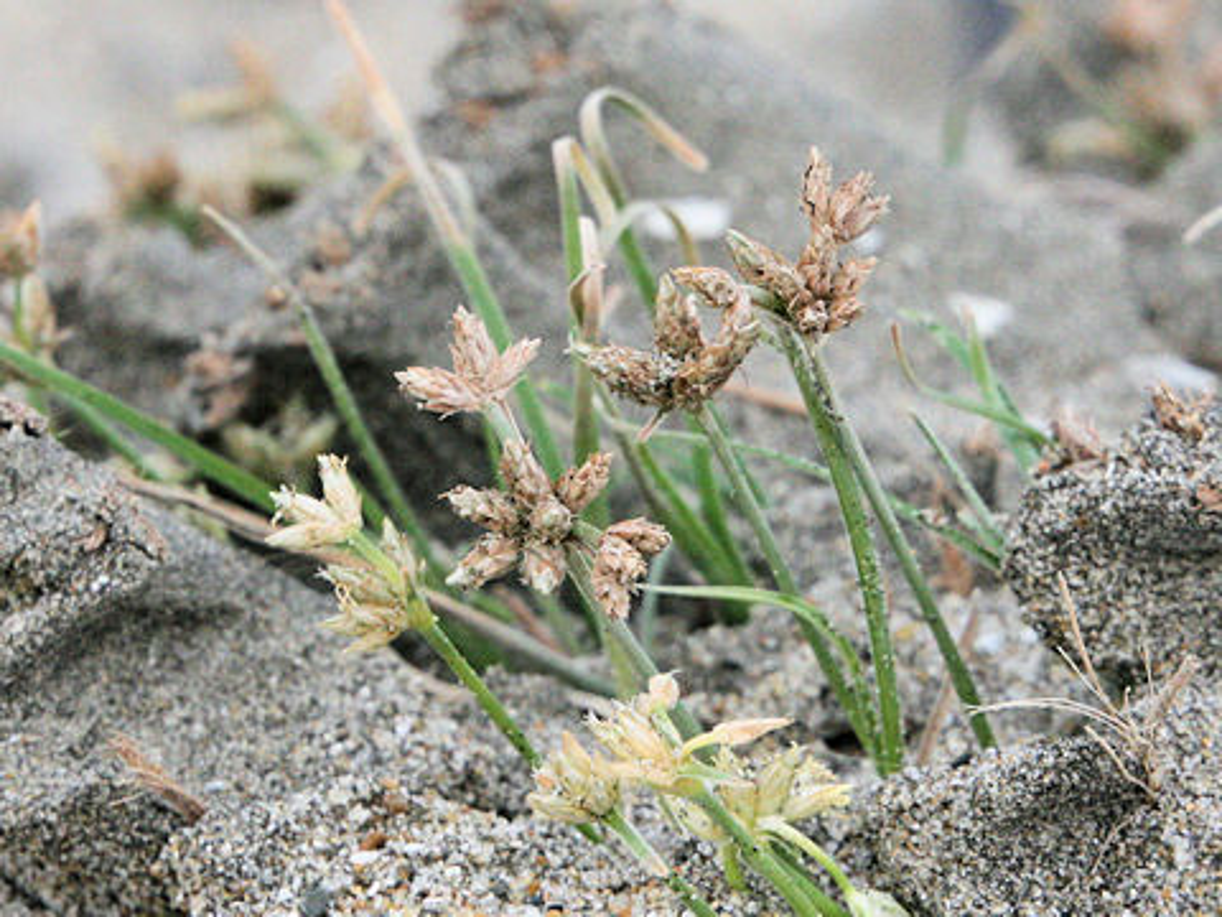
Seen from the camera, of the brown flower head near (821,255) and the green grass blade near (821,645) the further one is the green grass blade.
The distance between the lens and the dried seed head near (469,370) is 20 centimetres.
